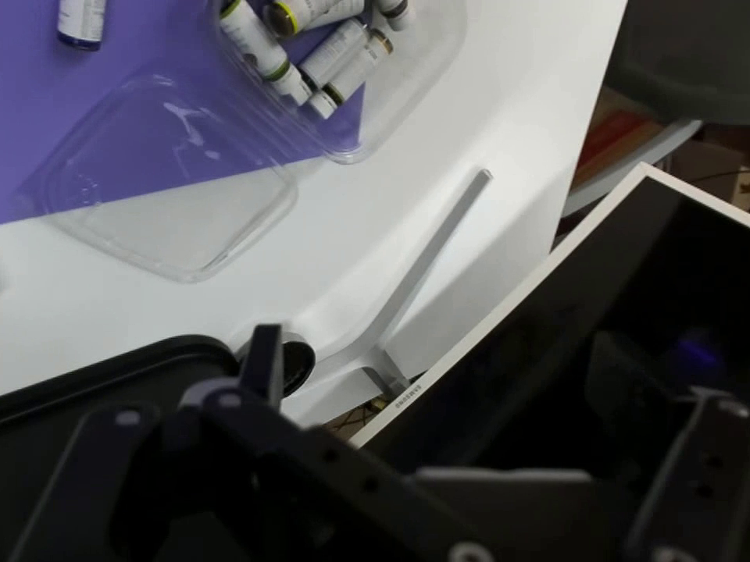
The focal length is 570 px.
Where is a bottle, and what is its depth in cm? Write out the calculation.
Pixel: (344, 84)
Opposite edges: (317, 112), (385, 37)
Size in pixels = sqrt((385 - 317)**2 + (112 - 37)**2) = 101 px
Actual size ~ 7.7 cm
Depth = focal length * actual size / size in pixels = 570 * 7.7 / 101 = 43.5 cm
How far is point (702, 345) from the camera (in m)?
0.541
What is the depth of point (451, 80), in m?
0.548
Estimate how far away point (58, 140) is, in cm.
38.6
